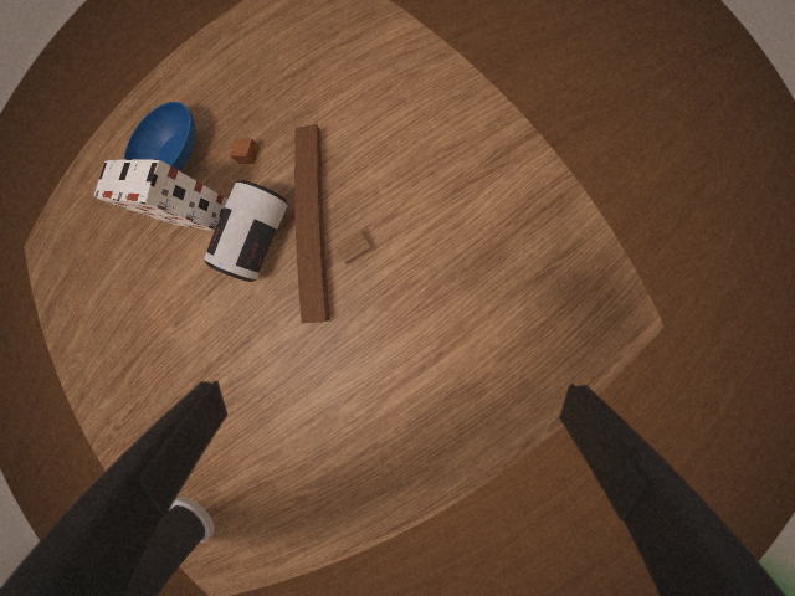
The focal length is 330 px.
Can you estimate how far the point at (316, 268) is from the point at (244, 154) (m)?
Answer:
0.196
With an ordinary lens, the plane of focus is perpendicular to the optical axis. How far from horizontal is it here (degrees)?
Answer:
2
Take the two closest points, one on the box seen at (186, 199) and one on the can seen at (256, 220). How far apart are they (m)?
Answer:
0.020
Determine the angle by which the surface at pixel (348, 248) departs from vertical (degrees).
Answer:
90
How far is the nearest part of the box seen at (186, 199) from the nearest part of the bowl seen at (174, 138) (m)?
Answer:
0.008
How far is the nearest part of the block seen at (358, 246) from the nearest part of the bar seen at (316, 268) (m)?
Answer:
0.016
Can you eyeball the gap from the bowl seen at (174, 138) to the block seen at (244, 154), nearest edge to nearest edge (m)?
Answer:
0.072
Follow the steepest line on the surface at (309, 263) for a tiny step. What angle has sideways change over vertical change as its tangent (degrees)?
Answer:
90
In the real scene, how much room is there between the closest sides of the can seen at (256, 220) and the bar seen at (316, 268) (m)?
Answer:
0.009
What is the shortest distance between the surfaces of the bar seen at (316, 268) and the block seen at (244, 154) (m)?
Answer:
0.063
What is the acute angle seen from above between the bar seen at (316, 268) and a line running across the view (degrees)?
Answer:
85
